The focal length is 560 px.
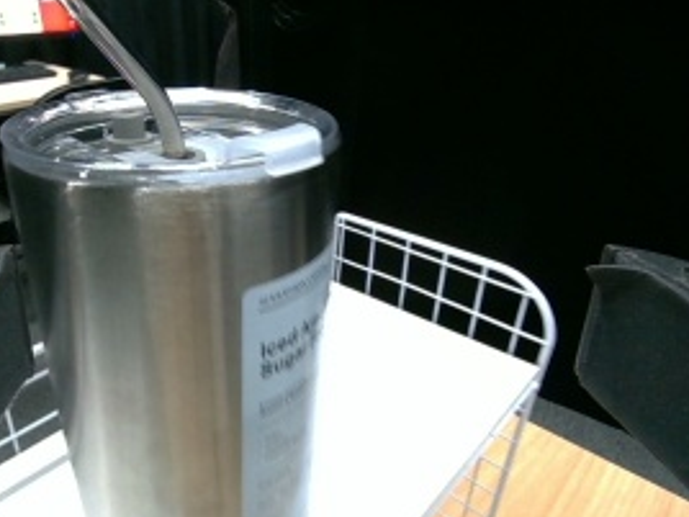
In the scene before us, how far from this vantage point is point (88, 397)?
13.3 centimetres

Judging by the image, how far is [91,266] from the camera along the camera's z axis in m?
0.12

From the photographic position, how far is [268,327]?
133mm

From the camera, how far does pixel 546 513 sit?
493 mm

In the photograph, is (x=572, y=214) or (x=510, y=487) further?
(x=572, y=214)

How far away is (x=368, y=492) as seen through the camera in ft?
0.79

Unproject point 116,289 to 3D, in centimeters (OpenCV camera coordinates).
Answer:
(-5.0, 0.7, 11.7)

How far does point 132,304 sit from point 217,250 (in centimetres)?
2.3

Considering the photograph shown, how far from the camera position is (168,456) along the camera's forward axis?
137 mm

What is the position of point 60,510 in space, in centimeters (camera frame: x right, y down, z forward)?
(-11.9, 10.6, 21.6)

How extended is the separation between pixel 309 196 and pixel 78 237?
5.2cm

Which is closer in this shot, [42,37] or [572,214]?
[572,214]

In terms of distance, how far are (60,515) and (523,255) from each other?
108.2 centimetres

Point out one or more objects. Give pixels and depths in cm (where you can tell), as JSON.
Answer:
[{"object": "bent metal straw", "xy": [111, 52]}, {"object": "tall brushed-steel tumbler", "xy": [170, 356], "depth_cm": 12.5}]

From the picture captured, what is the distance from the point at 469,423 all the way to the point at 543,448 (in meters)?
0.31

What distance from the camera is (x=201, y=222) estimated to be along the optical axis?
11.3 centimetres

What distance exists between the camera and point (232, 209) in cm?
11.5

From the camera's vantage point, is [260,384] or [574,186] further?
[574,186]
